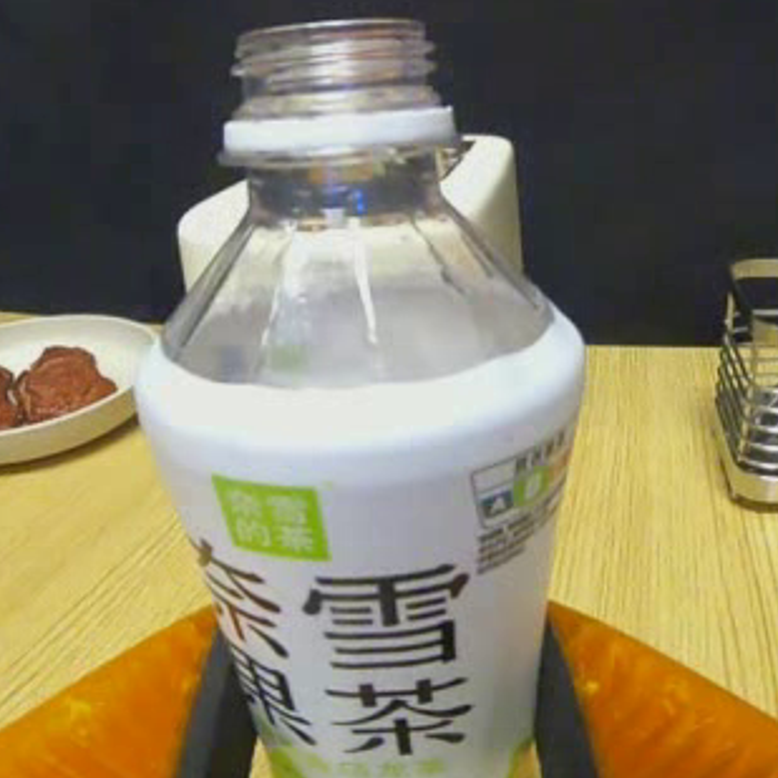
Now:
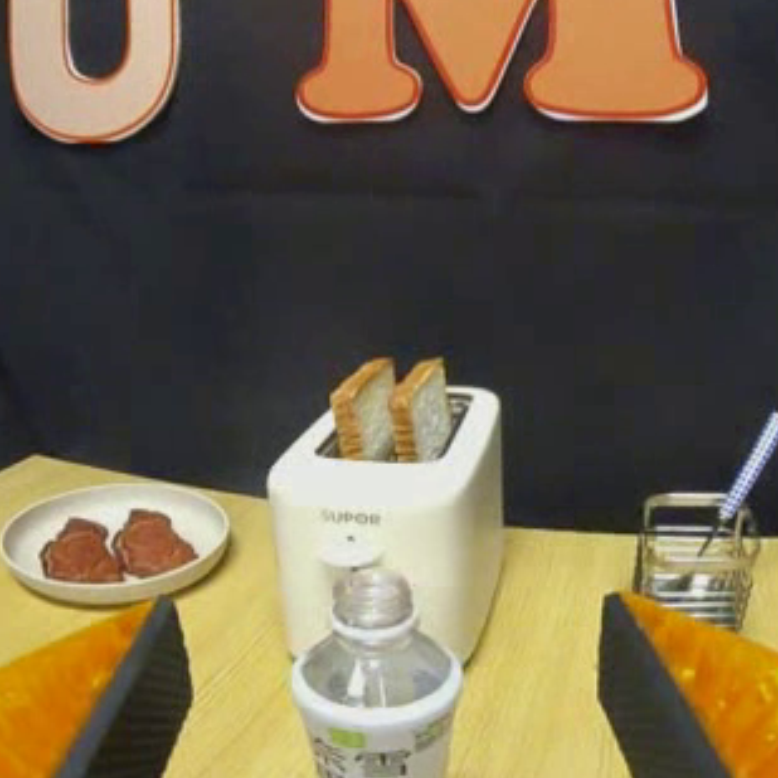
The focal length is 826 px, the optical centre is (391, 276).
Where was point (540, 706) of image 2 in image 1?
[624, 572]
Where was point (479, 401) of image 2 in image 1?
[485, 146]
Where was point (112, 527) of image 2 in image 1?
[16, 369]
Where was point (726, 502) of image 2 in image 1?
out of view
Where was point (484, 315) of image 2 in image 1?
[487, 61]
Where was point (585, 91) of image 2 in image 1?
out of view
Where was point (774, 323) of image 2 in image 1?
out of view
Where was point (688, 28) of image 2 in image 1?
out of view
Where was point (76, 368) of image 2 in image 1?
out of view
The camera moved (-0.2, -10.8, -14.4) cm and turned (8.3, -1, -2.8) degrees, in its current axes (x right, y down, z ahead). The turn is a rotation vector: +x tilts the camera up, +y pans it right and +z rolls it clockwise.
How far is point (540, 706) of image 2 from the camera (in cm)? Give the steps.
Same point in image 1: (624, 572)
Lens distortion: too large to triangulate
Estimated depth ≈ 37.9 cm
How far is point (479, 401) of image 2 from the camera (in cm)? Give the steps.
Same point in image 1: (485, 146)
Lens distortion: too large to triangulate
Estimated depth ≈ 54.8 cm
